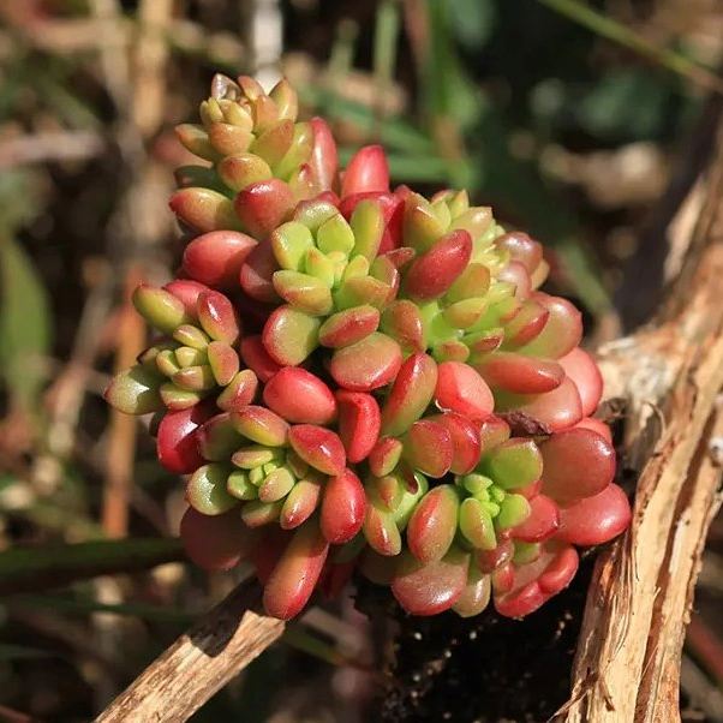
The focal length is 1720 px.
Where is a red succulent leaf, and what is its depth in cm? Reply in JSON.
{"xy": [296, 573], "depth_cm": 19.9}
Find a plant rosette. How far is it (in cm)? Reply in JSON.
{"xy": [365, 380], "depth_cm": 19.8}
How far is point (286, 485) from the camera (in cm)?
19.7
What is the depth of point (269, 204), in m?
0.206
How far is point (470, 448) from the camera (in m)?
0.198
